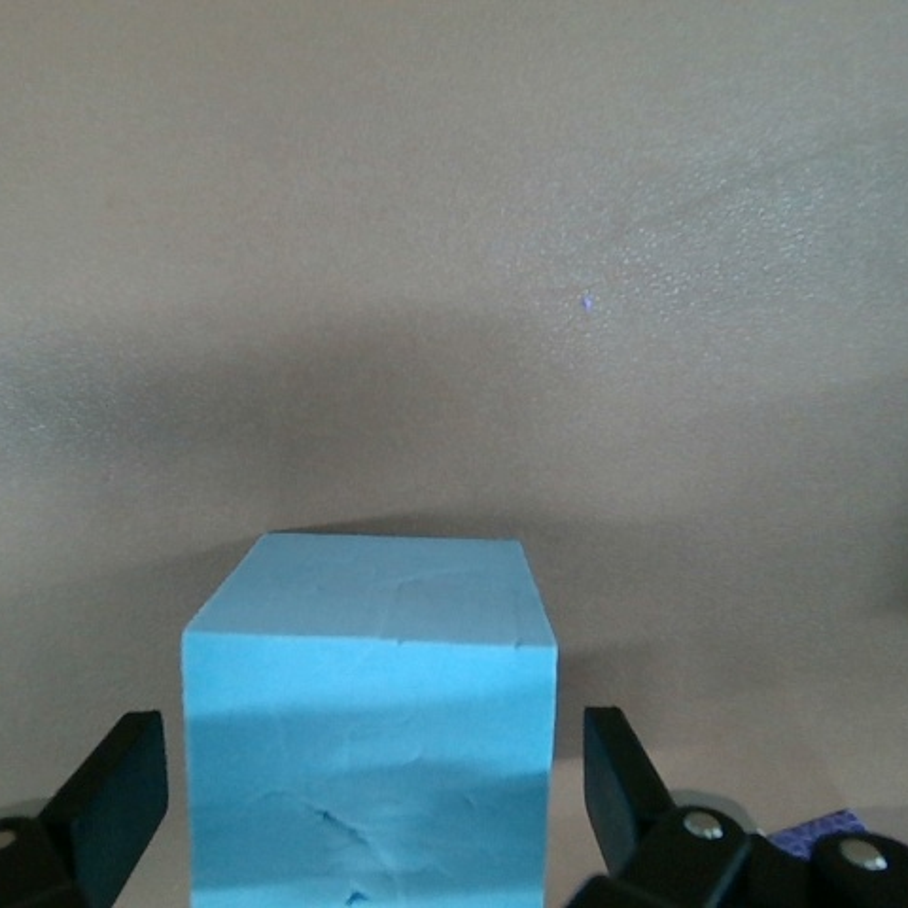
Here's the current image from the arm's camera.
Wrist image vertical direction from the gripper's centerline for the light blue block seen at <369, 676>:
up
